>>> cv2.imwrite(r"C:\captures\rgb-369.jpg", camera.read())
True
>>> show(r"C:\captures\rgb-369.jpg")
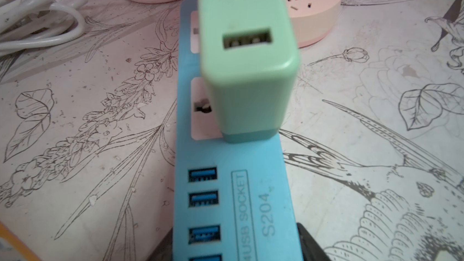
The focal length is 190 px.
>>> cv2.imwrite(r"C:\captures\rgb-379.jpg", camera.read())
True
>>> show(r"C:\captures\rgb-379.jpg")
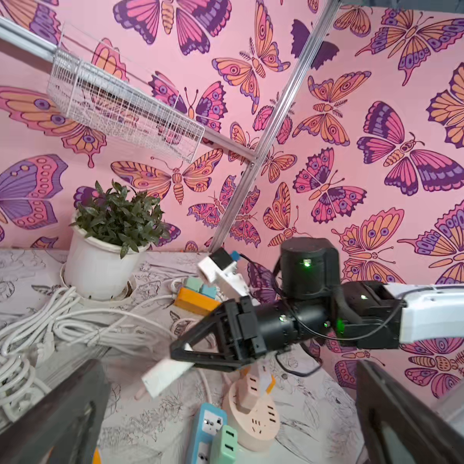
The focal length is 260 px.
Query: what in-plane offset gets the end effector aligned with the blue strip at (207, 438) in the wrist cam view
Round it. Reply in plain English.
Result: Relative to where the gripper currently aims, the blue strip at (207, 438) lies 4 cm to the left and 35 cm down.
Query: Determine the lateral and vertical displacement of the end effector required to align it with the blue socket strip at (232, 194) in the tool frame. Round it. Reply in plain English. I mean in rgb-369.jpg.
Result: Depth aside, aligning with the blue socket strip at (232, 194) needs a move of 0 cm to the left and 4 cm up.
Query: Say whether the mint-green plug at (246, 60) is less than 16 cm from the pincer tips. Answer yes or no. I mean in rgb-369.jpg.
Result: Yes
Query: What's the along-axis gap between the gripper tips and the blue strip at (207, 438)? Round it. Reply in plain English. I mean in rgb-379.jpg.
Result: For the fingertips to be even with the blue strip at (207, 438), the arm must advance 15 cm.
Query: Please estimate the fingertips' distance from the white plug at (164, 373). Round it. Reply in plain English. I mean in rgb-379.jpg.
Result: The white plug at (164, 373) is located 24 cm from the end effector's fingertips.
